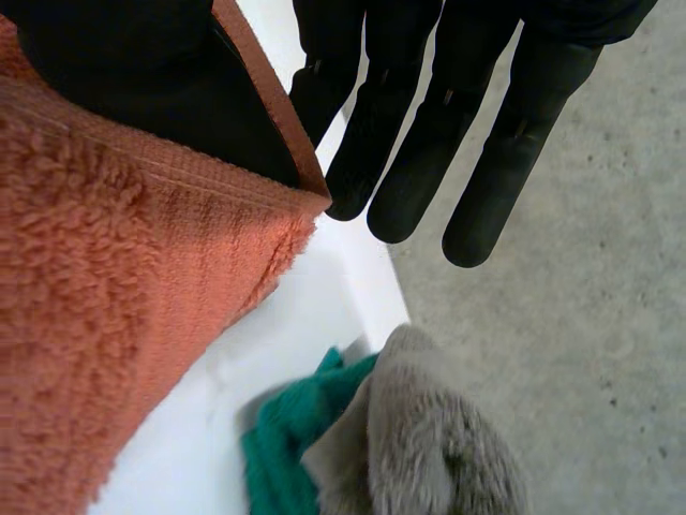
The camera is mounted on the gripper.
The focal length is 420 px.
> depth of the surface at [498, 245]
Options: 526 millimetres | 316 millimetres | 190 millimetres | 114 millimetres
526 millimetres
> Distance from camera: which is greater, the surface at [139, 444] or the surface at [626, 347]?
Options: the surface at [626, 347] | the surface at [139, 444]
the surface at [626, 347]
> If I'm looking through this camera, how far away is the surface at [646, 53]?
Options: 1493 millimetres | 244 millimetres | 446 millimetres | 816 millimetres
446 millimetres
